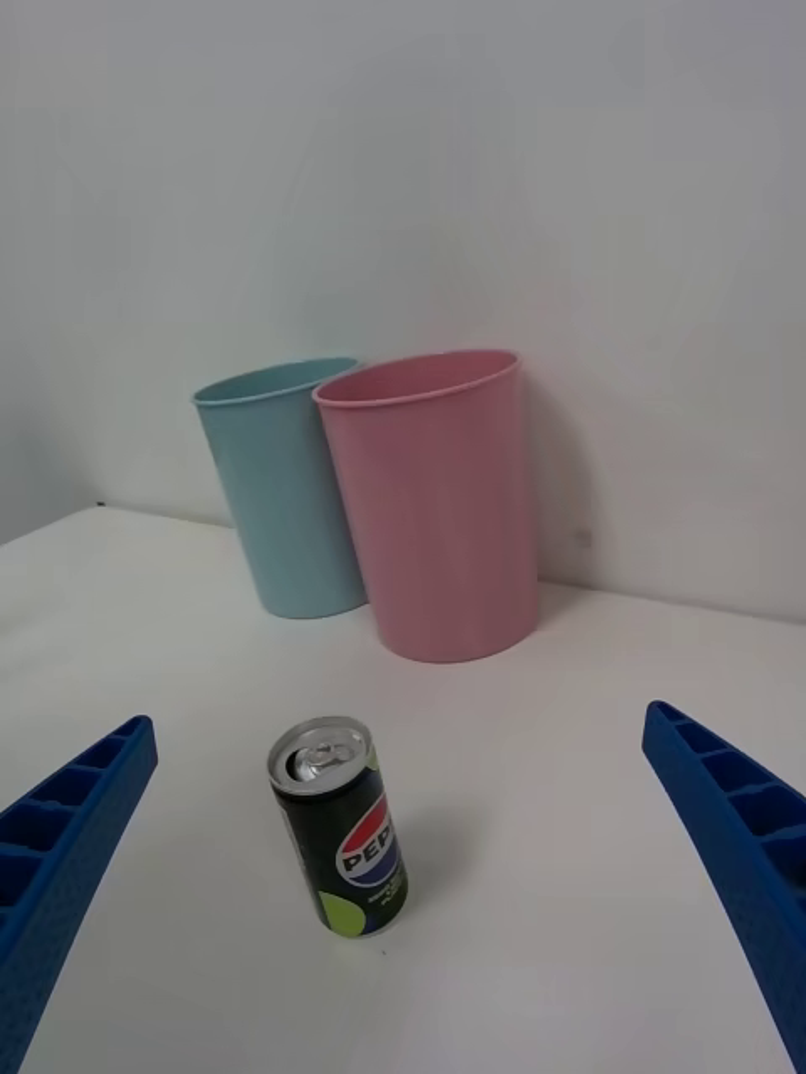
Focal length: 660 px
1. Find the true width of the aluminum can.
About 4.9 cm, judging by the image.
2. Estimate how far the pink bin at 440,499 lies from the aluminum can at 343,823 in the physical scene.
24.3 cm
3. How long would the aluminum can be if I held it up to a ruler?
Looks like 11.4 cm.
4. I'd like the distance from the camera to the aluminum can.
I'd estimate 30.6 cm.
